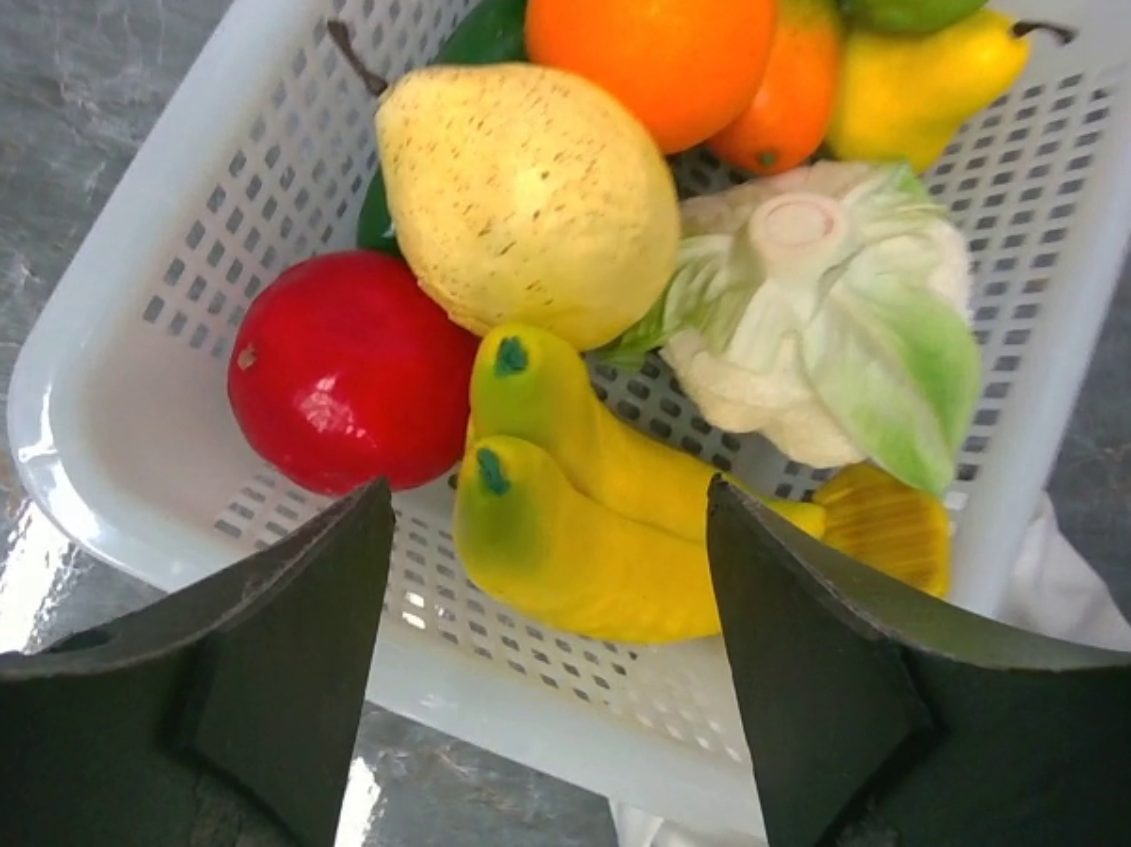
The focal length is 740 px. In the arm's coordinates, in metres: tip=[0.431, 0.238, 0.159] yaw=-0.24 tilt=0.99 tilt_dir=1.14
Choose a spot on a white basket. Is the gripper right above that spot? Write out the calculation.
White basket: pixel (245, 183)
Where the gripper would land: (538, 498)
Error right in the image ≈ -0.066 m
Error up in the image ≈ 0.080 m
Image right, in the arm's axes = (cos(yaw), sin(yaw)) = (cos(-0.24), sin(-0.24)) = (0.971, -0.238)
Image up, in the arm's axes = (-sin(yaw), cos(yaw)) = (0.238, 0.971)
Move = error right · image right + error up · image up = -0.066 · (0.971, -0.238) + 0.080 · (0.238, 0.971) = (-0.045, 0.093) m
Target = tip + move = (0.431, 0.238) + (-0.045, 0.093) = (0.386, 0.331) m
Distance to move = √((-0.045)² + 0.093²) = 0.103 m
Lined up (within 0.02 m)? 0.103 ≥ 0.02, so no
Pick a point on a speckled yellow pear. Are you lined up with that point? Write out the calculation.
Speckled yellow pear: pixel (533, 198)
Where the gripper would land: (538, 498)
Error right in the image ≈ 0.002 m
Error up in the image ≈ 0.069 m
Image right, in the arm's axes = (cos(yaw), sin(yaw)) = (cos(-0.24), sin(-0.24)) = (0.971, -0.238)
Image up, in the arm's axes = (-sin(yaw), cos(yaw)) = (0.238, 0.971)
Move = error right · image right + error up · image up = 0.002 · (0.971, -0.238) + 0.069 · (0.238, 0.971) = (0.018, 0.067) m
Target = tip + move = (0.431, 0.238) + (0.018, 0.067) = (0.449, 0.305) m
Distance to move = √(0.018² + 0.067²) = 0.069 m
Lined up (within 0.02 m)? 0.069 ≥ 0.02, so no
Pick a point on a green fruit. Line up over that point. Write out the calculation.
Green fruit: pixel (488, 36)
Where the gripper would land: (538, 498)
Error right in the image ≈ 0.005 m, after correcting for the viewing angle (in raw pixels, the point is left of the landing spot)
Error up in the image ≈ 0.154 m
Image right, in the arm's axes = (cos(yaw), sin(yaw)) = (cos(-0.24), sin(-0.24)) = (0.971, -0.238)
Image up, in the arm's axes = (-sin(yaw), cos(yaw)) = (0.238, 0.971)
Move = error right · image right + error up · image up = 0.005 · (0.971, -0.238) + 0.154 · (0.238, 0.971) = (0.042, 0.148) m
Target = tip + move = (0.431, 0.238) + (0.042, 0.148) = (0.473, 0.386) m
Distance to move = √(0.042² + 0.148²) = 0.154 m
Lined up already (within 0.02 m)? 0.154 ≥ 0.02, so no
